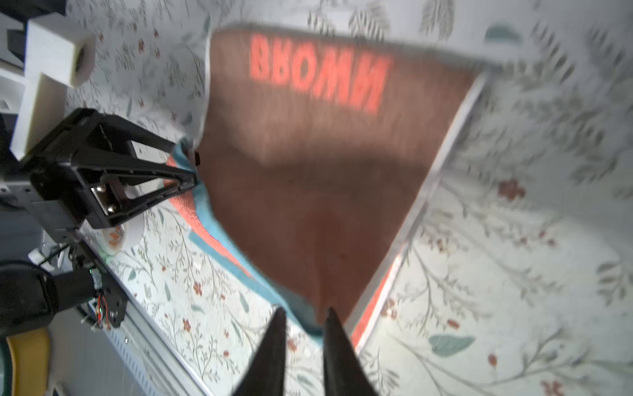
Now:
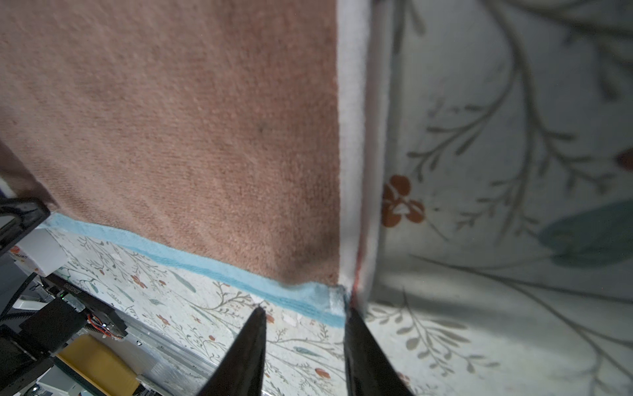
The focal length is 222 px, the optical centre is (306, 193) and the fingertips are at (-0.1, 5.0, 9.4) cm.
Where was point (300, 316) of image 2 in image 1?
[316, 351]
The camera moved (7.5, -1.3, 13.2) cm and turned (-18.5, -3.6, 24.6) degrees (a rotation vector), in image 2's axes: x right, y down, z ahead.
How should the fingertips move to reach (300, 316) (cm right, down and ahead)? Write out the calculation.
Match in image 1: (316, 351)
Lens distortion: small, but non-square pixels can throw off triangulation
Depth by eye ~ 12.6 cm
Right of the camera ~ -0.3 cm
Down from the camera ~ 6.6 cm
From the fingertips = (right, down, depth) - fingertips = (-0.3, 6.6, 12.6) - (-0.1, 5.0, 9.4) = (-0.2, 1.6, 3.2) cm
Is that point where the fingertips would close? no
